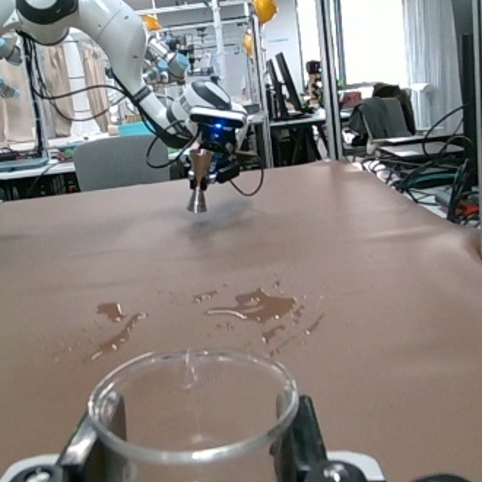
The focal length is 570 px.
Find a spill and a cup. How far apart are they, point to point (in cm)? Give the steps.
Spill: at (257, 307), depth ≈ 69.0 cm
Cup: at (193, 424), depth ≈ 15.9 cm
Offset across the image ≈ 6.3 cm
Depth offset = 69.0 - 15.9 = 53.1 cm
Total distance = sqrt(offset across the image^2 + depth offset^2) = sqrt(6.3^2 + 53.1^2) = 53.5 cm
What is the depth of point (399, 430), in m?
0.420
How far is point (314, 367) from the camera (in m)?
0.531
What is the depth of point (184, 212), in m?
1.318
